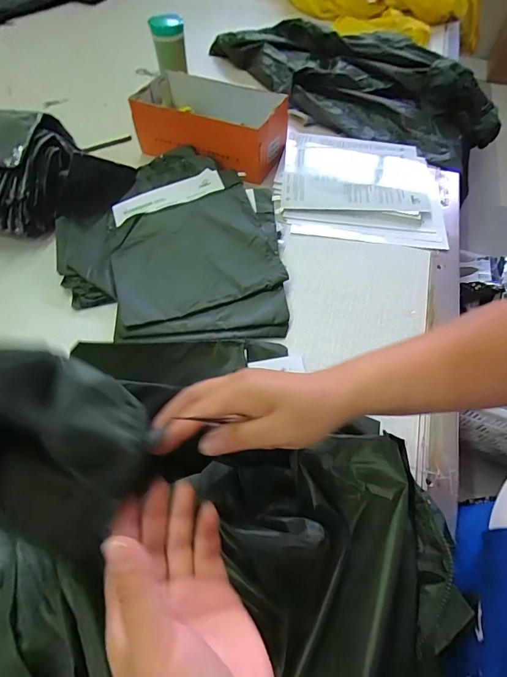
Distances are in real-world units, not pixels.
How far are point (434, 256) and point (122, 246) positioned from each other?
1.836ft

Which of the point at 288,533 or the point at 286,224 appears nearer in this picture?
the point at 288,533

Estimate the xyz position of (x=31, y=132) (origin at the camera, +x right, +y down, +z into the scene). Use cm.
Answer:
(-37.9, -35.2, 62.8)

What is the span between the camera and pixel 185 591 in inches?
8.73

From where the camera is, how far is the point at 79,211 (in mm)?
713

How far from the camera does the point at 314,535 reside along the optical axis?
1.059 feet

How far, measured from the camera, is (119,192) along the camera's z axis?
73.1 centimetres

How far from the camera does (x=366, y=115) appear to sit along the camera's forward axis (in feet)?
3.016

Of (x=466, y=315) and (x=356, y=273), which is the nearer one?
(x=466, y=315)

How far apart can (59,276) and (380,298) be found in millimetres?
534

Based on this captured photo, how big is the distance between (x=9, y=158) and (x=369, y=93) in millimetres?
847

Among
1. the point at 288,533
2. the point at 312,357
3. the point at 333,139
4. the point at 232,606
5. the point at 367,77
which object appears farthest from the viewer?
the point at 367,77

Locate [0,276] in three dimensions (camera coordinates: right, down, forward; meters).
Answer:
(-0.436, -0.107, 0.633)

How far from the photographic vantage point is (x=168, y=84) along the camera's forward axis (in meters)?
0.792

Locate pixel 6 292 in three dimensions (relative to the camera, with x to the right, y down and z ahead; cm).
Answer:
(-41.4, -7.8, 61.7)

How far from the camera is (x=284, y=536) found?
329 mm

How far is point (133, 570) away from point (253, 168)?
75.1cm

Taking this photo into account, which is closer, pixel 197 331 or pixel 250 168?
pixel 197 331

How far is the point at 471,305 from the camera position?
1173mm

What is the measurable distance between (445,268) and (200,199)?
0.456 m

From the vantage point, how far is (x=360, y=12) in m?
1.194

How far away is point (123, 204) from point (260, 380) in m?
0.567

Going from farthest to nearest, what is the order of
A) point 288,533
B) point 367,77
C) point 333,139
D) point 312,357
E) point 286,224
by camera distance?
1. point 367,77
2. point 333,139
3. point 286,224
4. point 312,357
5. point 288,533
